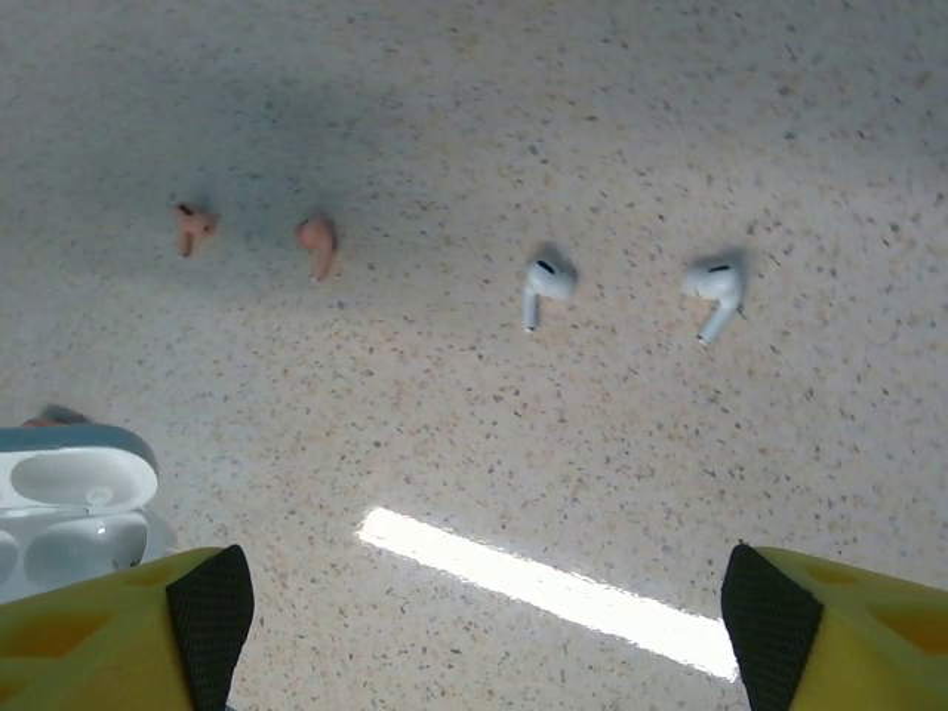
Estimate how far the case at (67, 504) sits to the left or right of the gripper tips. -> From here, 97 millimetres left.
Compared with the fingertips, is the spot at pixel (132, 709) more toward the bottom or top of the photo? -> The spot at pixel (132, 709) is closer to the bottom edge than the fingertips.
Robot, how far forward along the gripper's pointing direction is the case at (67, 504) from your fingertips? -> The case at (67, 504): 36 millimetres.
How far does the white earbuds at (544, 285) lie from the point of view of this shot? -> 247 millimetres.
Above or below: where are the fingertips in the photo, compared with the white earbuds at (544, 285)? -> In the photo, the fingertips are below the white earbuds at (544, 285).
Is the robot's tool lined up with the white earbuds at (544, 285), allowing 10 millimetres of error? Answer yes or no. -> no
